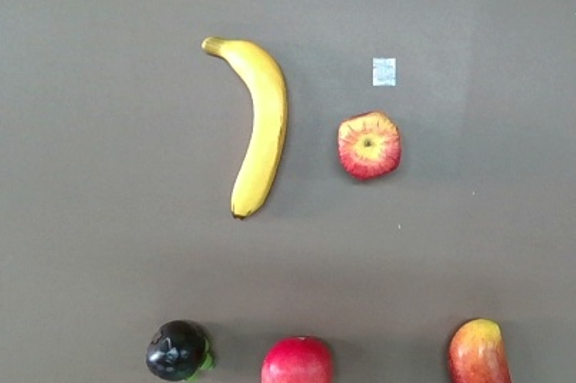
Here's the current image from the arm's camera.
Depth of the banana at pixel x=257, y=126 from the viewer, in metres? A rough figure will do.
approximately 0.56 metres
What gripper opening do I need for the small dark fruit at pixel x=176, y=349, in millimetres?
approximately 67 millimetres
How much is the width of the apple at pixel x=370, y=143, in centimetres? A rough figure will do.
approximately 7 centimetres
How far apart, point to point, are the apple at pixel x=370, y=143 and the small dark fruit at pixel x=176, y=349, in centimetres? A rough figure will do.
approximately 29 centimetres
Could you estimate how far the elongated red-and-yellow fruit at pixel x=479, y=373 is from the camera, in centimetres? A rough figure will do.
approximately 59 centimetres
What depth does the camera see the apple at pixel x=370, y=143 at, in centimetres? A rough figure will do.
approximately 55 centimetres
